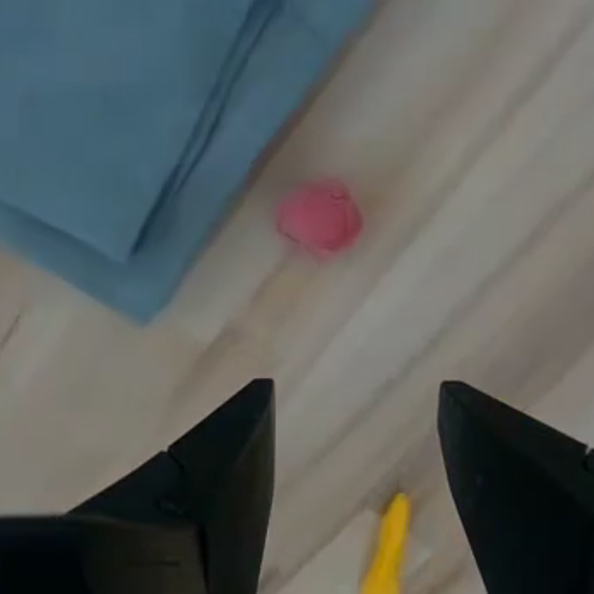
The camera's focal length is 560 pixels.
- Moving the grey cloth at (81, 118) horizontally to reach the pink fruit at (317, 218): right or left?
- right
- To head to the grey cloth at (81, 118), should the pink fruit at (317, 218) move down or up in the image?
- up
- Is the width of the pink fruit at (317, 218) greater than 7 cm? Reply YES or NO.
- NO
